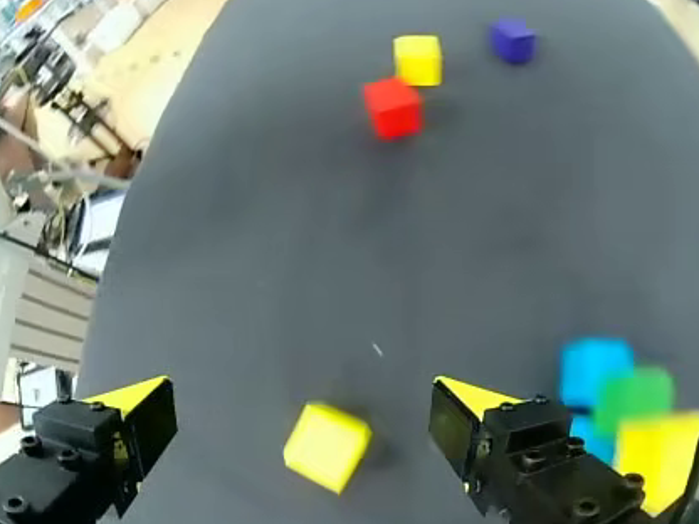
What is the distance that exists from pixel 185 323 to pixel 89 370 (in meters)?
0.101

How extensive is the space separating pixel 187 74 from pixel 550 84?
357mm

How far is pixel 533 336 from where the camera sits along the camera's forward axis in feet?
0.588

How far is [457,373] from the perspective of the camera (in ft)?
0.588

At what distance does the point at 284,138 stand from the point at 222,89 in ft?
0.344

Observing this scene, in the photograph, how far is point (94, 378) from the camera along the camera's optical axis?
0.680 feet

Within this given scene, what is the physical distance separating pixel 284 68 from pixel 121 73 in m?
2.259

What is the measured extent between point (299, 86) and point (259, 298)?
183 mm

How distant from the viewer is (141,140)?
138.4 centimetres

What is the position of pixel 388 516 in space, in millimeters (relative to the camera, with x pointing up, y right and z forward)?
(-137, 25, 155)

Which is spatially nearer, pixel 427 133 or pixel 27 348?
pixel 427 133

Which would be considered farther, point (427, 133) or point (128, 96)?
point (128, 96)

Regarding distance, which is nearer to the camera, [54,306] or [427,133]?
[427,133]

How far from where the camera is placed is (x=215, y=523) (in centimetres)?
16.3

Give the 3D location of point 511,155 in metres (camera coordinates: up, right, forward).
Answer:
(0.073, 0.114, 0.222)

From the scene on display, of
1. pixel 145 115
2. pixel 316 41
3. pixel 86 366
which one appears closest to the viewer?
pixel 86 366

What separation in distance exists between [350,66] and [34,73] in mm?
2365

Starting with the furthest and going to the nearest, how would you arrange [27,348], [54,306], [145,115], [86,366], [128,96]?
1. [128,96]
2. [145,115]
3. [54,306]
4. [27,348]
5. [86,366]

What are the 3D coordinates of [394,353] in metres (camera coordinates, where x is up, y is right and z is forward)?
(-0.050, 0.025, 0.189)

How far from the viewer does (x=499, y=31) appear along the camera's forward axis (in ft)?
0.787

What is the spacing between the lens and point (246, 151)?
0.256 metres

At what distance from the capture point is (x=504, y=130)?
23.0 centimetres

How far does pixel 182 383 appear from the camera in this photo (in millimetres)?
198
